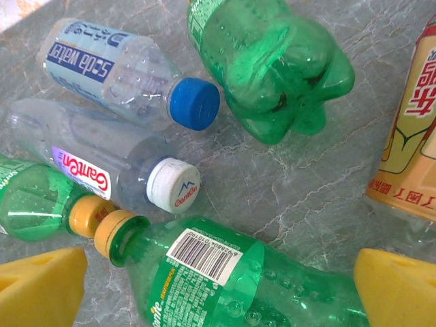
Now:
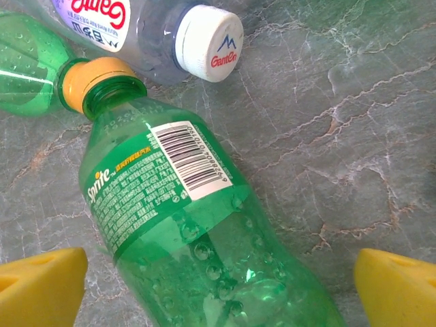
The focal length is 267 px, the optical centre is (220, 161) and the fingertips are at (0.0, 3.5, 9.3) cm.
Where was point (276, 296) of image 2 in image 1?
out of view
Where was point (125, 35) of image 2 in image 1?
[109, 194]
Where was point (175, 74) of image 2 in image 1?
[153, 207]
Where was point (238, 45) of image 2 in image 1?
[196, 180]
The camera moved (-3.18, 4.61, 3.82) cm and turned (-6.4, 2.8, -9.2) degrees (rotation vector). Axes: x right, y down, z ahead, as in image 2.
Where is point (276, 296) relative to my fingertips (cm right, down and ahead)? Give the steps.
Match in image 1: out of view, so can't triangulate
Depth ≈ 7.9 cm
Right of the camera = (x - centre x) × depth / focal length = (276 - 220) × 7.9 / 267 = 1.7 cm
Down from the camera = (y - centre y) × depth / focal length = (296 - 161) × 7.9 / 267 = 4.0 cm
Offset = (right, down, depth) - fingertips = (1.7, 4.0, 7.9) - (0.0, 3.5, 9.3) = (1.7, 0.5, -1.4) cm
Between the fingers? yes
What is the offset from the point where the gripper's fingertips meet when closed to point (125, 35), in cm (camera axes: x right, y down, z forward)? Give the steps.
Match in image 1: (109, 194)
Lens distortion: small
Corrected for the turn = (109, 194) rotated by (6.4, -2.8, 9.2) degrees = (92, 145)
Parallax in y = 145 - 35 = 110 px
Pixels from centre = 145 - 161 = -16 px
Depth = (focal length × move down - pixels from centre × move ahead) / parallax = (267 × 4.61 - (-16) × 3.82) / 110 = (1230.87 - (-61.12)) / 110 = 1291.99 / 110 = 11.7 cm
Right of the camera = (x - centre x) × depth / focal length = (125 - 220) × 11.7 / 267 = -4.2 cm
Down from the camera = (y - centre y) × depth / focal length = (35 - 161) × 11.7 / 267 = -5.5 cm
Offset = (right, down, depth) - fingertips = (-4.2, -5.5, 11.7) - (0.0, 3.5, 9.3) = (-4.2, -9.0, 2.4) cm
Between the fingers? no
